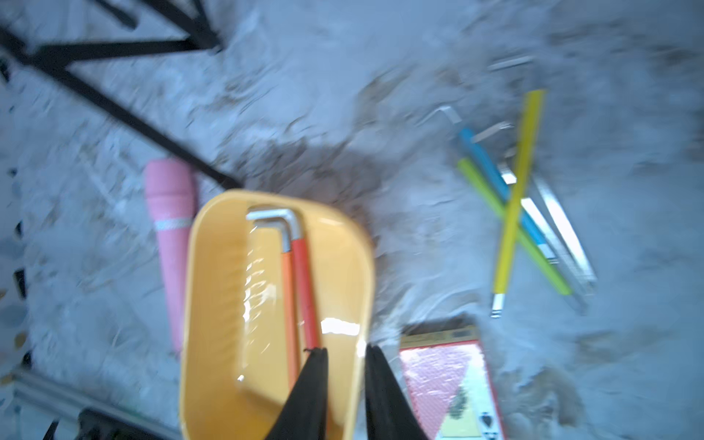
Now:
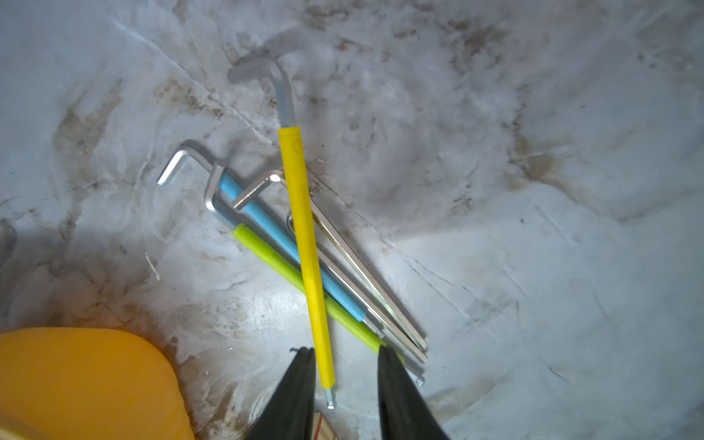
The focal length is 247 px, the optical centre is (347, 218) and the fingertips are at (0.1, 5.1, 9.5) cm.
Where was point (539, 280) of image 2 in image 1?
out of view
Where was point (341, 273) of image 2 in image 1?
[531, 206]
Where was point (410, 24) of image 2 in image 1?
[624, 44]
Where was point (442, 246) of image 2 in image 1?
[624, 198]
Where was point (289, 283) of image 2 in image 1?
[489, 207]
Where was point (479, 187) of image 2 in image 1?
[663, 155]
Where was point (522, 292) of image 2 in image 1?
[693, 248]
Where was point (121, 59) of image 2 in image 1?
[421, 53]
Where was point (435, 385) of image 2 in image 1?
[594, 324]
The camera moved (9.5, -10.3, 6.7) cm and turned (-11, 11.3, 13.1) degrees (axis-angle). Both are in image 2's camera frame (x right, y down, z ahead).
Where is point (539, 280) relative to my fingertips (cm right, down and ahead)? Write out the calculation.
In image 1: out of view, so can't triangulate
Depth: about 13.2 cm
Right of the camera: about 10.3 cm
Down from the camera: about 3.1 cm
From the fingertips = (right, down, depth) - fingertips = (10.3, 3.1, 13.2) - (0.1, 5.1, 9.5) = (10.2, -2.0, 3.7) cm
Would the fingertips close on that exact spot? no
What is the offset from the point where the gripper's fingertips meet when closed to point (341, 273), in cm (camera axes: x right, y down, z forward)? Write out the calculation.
In image 1: (531, 206)
Lens distortion: small
Without the rotation = (531, 206) rotated by (11, -11.3, -13.1) degrees = (458, 128)
Parallax in y = 128 - 273 = -145 px
Pixels from centre = 128 - 218 = -90 px
Depth = (focal length * move down - pixels from centre * move ahead) / parallax = (247 * (-10.3) - (-90) * 6.7) / (-145) = (-2544.1 - (-603)) / (-145) = -1941.1 / (-145) = 13.4 cm
Right of the camera: about -0.3 cm
Down from the camera: about 2.8 cm
From the fingertips = (right, down, depth) - fingertips = (-0.3, 2.8, 13.4) - (0.1, 5.1, 9.5) = (-0.4, -2.3, 3.9) cm
Would the fingertips close on that exact spot? no
